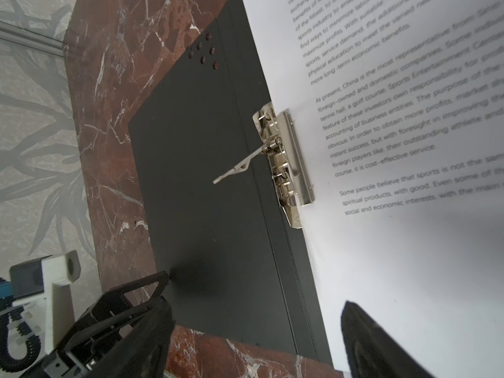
* **end effector approach offset of the metal clip at column 286, row 164 (m):** 0.106
* **forward gap from fingertips along the approach axis to the files at column 450, row 261 (m):** 0.027
* **gripper centering move for the metal clip at column 286, row 164 (m; count right and down as positive):** (+0.029, -0.026)
* **the files at column 450, row 261 horizontal offset from tool tip (m; use signs: + is right):** +0.112
